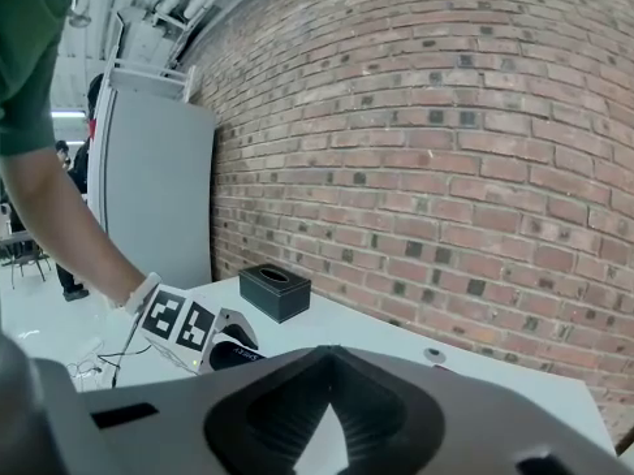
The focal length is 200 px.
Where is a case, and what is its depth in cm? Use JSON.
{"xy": [234, 353], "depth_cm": 30.4}
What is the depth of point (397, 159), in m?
0.486
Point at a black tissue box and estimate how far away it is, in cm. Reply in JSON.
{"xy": [274, 289], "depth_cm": 49.2}
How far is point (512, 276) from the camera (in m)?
0.377
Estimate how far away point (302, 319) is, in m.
0.542
